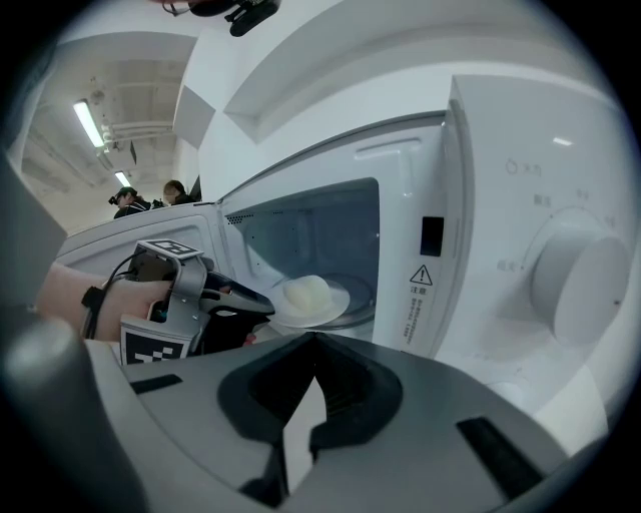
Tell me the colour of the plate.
The plate is white.
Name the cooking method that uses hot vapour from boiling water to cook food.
Steaming
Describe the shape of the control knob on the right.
Round, like a short cylinder
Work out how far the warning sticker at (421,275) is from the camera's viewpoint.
7.8 cm
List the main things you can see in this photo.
There is an open microwave, a plate with a pale food-like item on it, a hand-held gripper on someone's arm, two people in the background and ceiling lights.
